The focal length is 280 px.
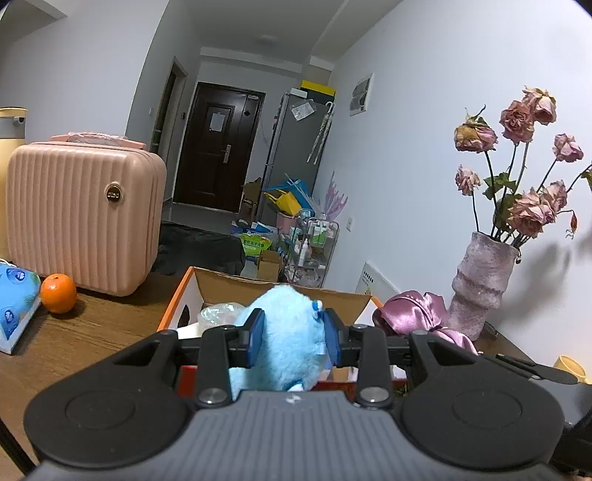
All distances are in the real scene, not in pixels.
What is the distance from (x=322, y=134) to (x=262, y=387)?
301.1cm

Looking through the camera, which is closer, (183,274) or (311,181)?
(183,274)

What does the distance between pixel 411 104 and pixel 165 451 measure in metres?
1.63

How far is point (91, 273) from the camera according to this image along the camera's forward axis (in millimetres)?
352

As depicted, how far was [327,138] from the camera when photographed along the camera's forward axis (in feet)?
9.24

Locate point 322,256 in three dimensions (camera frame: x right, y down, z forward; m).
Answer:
(0.213, 0.076, 2.125)

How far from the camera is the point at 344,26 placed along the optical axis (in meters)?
2.09

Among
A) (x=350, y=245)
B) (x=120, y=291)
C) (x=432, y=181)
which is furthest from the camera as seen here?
(x=350, y=245)

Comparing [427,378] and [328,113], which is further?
[328,113]

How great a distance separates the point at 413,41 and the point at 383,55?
1.468 feet

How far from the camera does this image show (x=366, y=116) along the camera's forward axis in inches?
73.11

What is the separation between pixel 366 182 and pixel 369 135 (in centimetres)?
36.4

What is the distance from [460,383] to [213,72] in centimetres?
498.4

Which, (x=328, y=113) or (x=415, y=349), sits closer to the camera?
(x=415, y=349)

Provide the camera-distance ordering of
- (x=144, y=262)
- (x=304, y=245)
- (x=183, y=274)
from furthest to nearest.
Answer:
(x=304, y=245) > (x=183, y=274) > (x=144, y=262)

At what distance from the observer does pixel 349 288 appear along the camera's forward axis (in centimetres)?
171.8

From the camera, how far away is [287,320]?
13.6 cm

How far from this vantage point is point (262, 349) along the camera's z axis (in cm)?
12.7

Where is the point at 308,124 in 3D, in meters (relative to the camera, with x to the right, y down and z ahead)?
(0.147, -1.311, 2.774)

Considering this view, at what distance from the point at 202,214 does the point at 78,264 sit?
4.10 metres

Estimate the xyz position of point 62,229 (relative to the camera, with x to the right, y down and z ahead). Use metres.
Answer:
(-0.363, -0.027, 0.318)

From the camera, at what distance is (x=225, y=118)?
416.8 cm

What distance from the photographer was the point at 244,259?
120.0 cm
